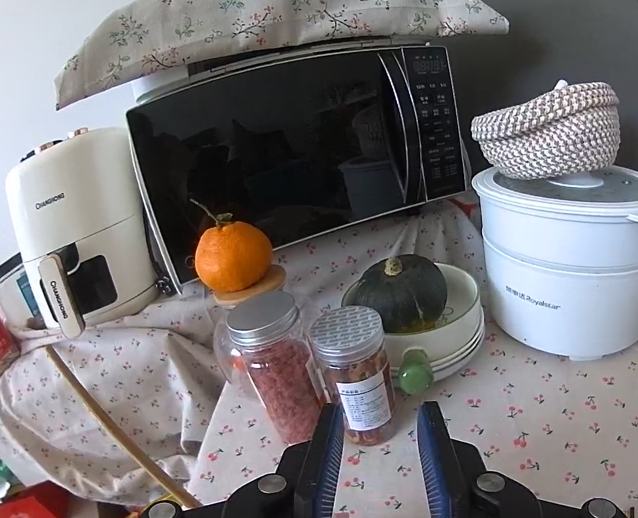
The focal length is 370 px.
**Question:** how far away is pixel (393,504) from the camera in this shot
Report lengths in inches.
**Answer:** 9.4 in

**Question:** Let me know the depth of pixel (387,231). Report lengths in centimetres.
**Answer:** 57.8 cm

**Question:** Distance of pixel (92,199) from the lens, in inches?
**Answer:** 18.0 in

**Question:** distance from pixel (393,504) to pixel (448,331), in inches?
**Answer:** 6.4 in

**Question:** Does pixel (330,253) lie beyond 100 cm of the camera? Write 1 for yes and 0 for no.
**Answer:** 0

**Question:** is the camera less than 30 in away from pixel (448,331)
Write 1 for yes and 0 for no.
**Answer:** 1

